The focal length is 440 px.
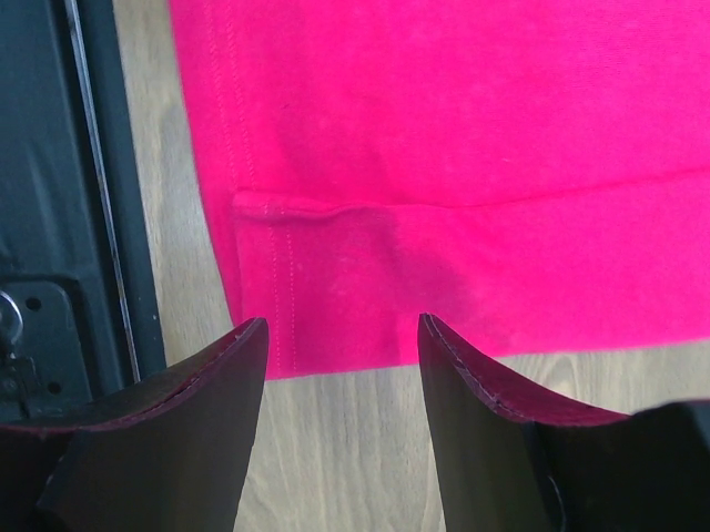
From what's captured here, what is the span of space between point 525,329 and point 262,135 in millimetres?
142

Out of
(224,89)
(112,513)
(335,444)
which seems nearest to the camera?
(112,513)

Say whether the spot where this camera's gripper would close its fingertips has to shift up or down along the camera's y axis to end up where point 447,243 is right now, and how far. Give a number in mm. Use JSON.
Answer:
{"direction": "up", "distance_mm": 30}

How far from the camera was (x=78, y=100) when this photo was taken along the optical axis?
0.170 m

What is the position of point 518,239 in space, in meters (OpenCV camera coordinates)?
(0.070, -0.013, 0.189)

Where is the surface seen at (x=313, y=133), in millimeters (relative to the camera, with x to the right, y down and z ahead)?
(-17, -54, 175)

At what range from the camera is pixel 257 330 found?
0.134m

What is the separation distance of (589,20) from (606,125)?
4.1 cm

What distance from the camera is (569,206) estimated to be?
0.614 feet

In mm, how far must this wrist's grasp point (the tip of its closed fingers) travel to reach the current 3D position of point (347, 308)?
43

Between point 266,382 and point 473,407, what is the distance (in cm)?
14.5

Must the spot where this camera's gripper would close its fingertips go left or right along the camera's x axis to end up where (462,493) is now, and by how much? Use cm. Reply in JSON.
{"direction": "right", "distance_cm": 2.7}

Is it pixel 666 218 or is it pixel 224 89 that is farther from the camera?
pixel 666 218

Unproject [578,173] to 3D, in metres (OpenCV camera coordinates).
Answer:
(0.094, -0.041, 0.185)

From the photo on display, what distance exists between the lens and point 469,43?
0.169 metres

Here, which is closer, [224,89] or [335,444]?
[224,89]

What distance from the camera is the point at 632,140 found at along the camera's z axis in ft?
0.598

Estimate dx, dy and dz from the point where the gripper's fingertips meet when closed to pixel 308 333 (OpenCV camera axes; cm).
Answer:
(-1.6, 0.8, 4.2)

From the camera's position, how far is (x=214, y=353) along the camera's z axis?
0.107m

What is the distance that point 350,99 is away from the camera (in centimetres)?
17.2

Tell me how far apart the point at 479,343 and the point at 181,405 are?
0.151 meters

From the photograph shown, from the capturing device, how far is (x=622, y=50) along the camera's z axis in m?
0.173

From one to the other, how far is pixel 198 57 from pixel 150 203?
2.41 inches

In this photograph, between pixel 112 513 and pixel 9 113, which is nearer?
pixel 112 513

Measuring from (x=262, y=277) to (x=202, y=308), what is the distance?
0.034 metres

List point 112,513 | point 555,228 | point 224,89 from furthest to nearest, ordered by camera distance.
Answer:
1. point 555,228
2. point 224,89
3. point 112,513

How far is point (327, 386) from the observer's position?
0.210 m
